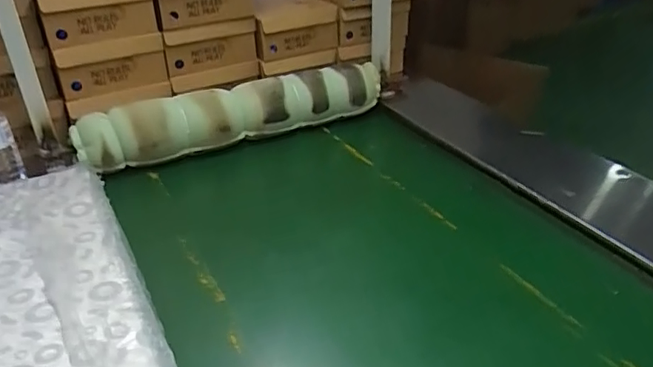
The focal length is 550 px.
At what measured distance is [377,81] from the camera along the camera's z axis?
1.56m

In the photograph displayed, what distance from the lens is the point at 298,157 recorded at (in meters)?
1.38

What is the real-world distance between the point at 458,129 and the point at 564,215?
978mm

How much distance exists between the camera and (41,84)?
129.9cm

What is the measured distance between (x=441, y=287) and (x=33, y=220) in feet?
2.48

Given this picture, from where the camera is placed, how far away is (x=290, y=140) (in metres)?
1.45

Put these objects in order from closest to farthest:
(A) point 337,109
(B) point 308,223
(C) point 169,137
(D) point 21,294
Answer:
1. (D) point 21,294
2. (B) point 308,223
3. (C) point 169,137
4. (A) point 337,109

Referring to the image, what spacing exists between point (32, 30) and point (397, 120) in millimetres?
885

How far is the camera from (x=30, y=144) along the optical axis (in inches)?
49.96

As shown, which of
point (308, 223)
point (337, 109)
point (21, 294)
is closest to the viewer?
point (21, 294)

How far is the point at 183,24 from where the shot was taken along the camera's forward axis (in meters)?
1.45

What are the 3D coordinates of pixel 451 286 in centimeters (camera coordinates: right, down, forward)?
(20.7, 17.1, 91.8)

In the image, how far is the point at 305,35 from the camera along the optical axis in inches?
62.55

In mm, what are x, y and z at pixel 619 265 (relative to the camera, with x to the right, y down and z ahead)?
(462, 129, 872)

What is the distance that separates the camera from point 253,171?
134.2 centimetres

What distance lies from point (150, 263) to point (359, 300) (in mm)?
409

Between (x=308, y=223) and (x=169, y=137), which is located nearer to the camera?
(x=308, y=223)

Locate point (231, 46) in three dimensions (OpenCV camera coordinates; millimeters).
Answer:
(-264, -381, 1532)

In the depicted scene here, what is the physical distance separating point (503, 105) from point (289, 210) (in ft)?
3.83

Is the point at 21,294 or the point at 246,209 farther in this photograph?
the point at 246,209

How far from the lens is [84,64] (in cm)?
131.2

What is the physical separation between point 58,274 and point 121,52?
675mm

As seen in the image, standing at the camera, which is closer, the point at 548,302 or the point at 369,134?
the point at 548,302
